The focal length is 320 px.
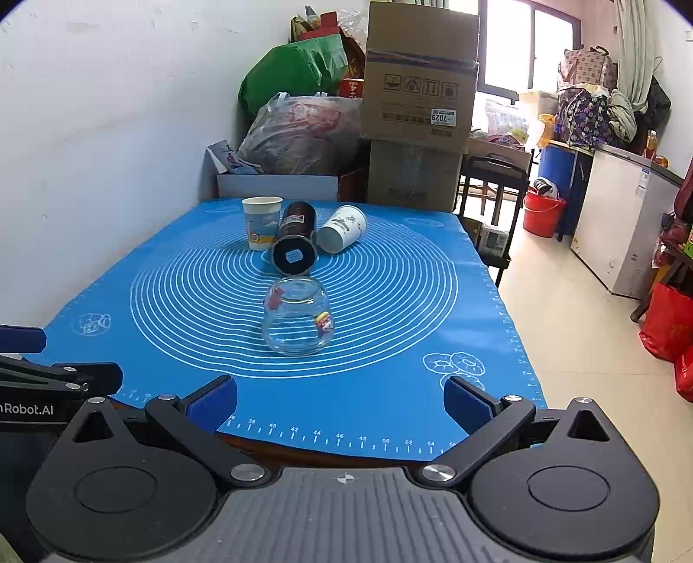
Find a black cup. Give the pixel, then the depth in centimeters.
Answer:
(296, 244), 45.0 centimeters

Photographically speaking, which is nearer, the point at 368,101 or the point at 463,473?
the point at 463,473

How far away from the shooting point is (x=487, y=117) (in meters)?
0.766

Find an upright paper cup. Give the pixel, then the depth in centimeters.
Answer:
[261,222], 50.8 centimeters

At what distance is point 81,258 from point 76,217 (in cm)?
7.5

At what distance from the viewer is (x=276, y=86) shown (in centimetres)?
80.0

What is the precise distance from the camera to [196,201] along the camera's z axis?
783 mm

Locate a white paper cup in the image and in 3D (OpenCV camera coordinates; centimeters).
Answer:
(342, 228), at (-0.5, -12.4, 51.9)

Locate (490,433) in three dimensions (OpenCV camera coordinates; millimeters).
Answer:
(36, 32, 71)

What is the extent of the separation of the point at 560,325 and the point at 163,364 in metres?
1.413

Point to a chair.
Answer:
[490,191]

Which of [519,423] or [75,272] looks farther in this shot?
[75,272]

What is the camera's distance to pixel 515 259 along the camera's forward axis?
1688 millimetres

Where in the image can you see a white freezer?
[624,217]

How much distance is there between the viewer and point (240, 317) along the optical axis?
1.264 feet

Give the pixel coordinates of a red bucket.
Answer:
(544,212)

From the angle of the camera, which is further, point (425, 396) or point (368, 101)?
point (368, 101)

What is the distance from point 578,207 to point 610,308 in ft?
3.244

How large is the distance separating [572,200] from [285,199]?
2.162 meters

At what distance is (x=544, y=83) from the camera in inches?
79.85

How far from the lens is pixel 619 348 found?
3.378 feet

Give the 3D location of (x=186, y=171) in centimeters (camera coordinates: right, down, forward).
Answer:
(-41.0, -34.3, 70.7)

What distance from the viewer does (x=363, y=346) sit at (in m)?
0.351
